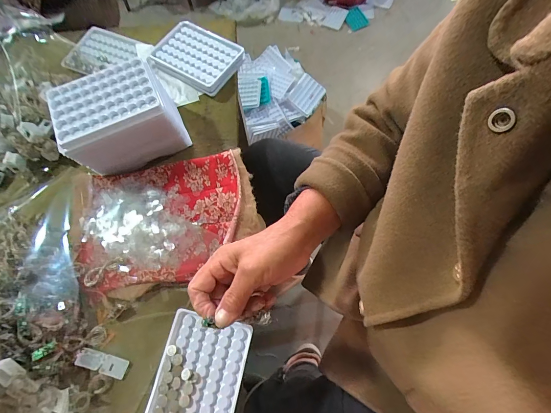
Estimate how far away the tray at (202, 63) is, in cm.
47.0
